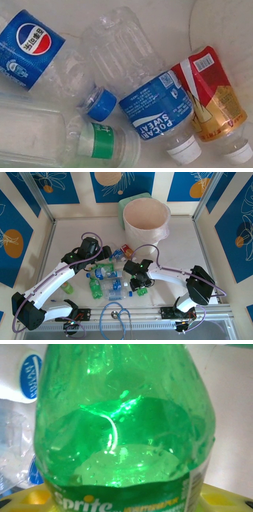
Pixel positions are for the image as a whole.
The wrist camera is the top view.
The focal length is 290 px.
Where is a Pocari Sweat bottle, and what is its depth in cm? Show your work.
Pixel: (145, 97)
Opposite edges: (98, 20), (196, 156)
Size in pixels = √((196 - 98)² + (156 - 20)²) = 168 px
Real size ≈ 16.0 cm
Depth = focal length × real size / size in pixels = 290 × 16.0 / 168 = 27.6 cm
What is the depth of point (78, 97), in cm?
25.4
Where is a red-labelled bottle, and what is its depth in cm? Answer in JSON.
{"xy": [214, 97], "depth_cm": 29.4}
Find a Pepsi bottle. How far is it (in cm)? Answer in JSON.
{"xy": [24, 42], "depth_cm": 22.3}
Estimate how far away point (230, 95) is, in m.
0.302
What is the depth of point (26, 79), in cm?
23.4
